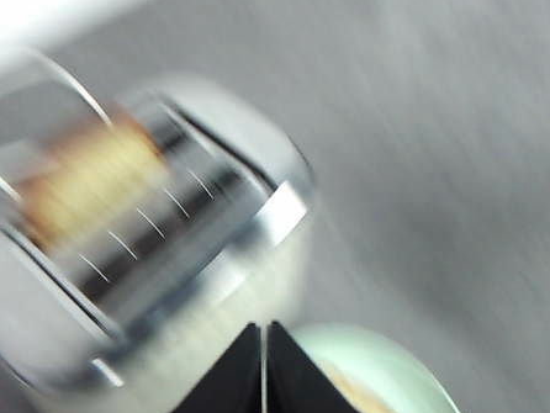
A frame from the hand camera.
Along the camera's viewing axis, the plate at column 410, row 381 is 51 cm out.
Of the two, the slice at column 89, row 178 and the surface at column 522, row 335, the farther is the surface at column 522, row 335.
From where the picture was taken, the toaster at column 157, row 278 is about 36 cm away.
